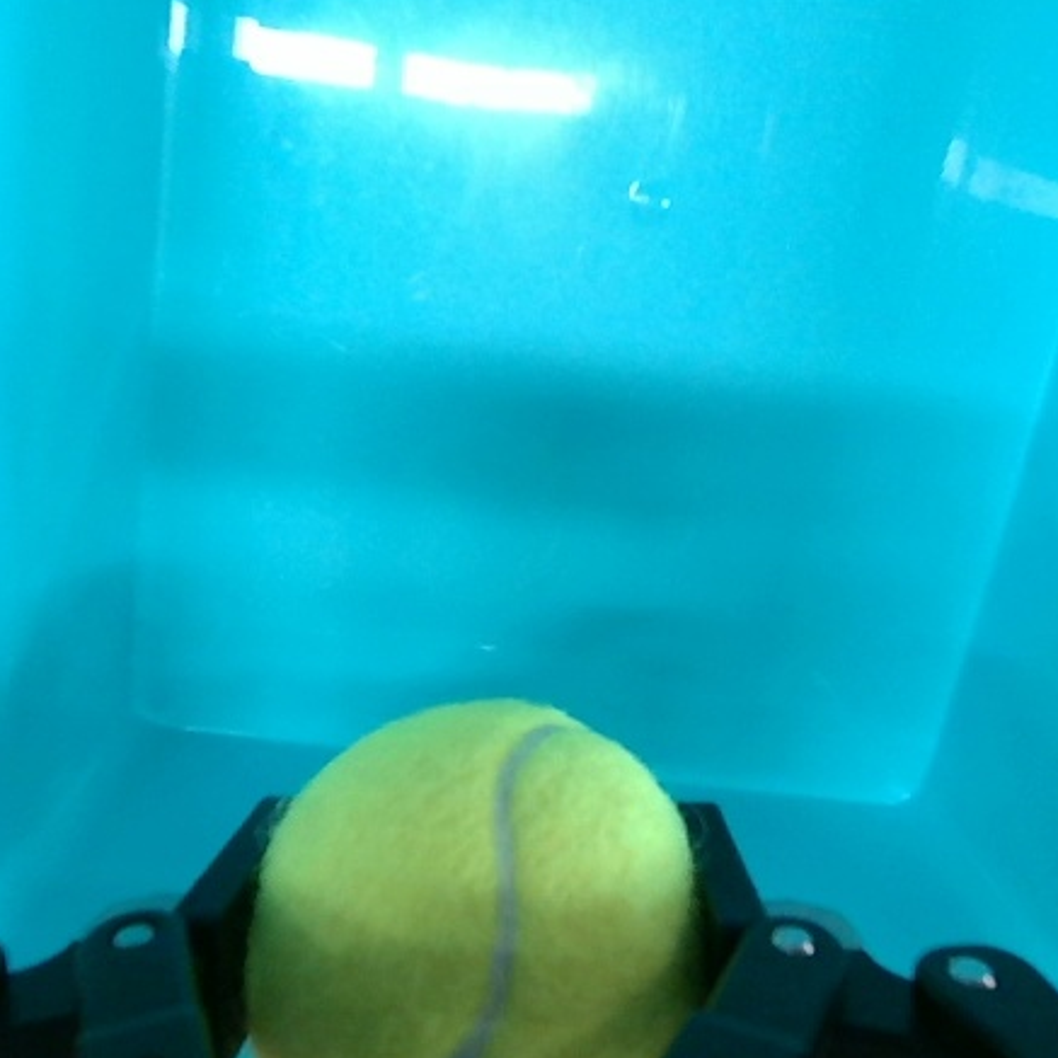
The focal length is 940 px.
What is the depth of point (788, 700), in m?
0.259
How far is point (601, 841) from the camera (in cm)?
12.4
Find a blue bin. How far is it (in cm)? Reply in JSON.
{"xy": [759, 345], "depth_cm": 23.1}
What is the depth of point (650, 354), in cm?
22.9
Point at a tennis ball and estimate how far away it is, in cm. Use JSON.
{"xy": [480, 901], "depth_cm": 11.6}
